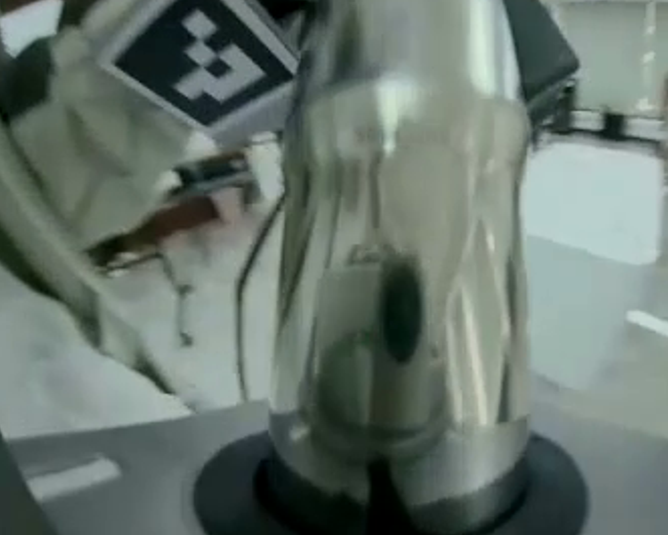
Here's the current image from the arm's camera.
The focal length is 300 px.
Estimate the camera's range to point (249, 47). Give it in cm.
7.6 cm

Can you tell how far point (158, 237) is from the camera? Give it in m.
2.542 m

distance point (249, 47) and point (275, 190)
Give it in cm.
295.4 cm

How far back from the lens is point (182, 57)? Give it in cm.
7.8 cm

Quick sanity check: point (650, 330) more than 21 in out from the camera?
yes

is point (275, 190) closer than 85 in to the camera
no

